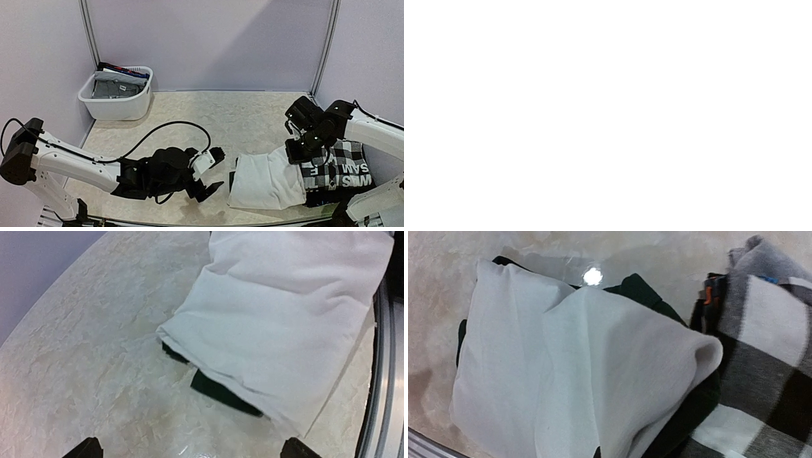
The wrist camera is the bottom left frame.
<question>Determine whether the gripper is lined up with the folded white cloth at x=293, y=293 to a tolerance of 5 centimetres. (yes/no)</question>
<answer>no</answer>
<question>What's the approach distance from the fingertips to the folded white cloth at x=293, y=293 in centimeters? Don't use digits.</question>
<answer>sixteen centimetres</answer>
